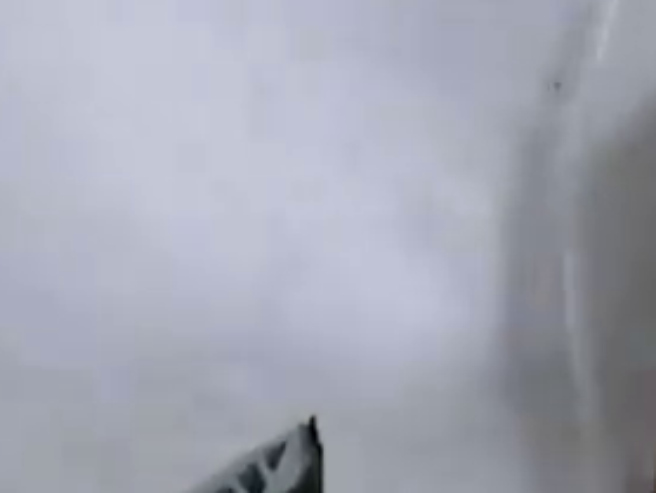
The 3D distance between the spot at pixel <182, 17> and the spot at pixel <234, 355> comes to 48mm.
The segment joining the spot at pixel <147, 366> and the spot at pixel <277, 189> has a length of 31mm.
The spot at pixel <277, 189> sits 149mm from the camera.
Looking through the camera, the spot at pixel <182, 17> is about 153mm away.
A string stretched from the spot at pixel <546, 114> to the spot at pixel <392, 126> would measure 21mm.
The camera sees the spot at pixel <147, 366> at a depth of 150mm.
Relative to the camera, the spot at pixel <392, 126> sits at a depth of 148mm.
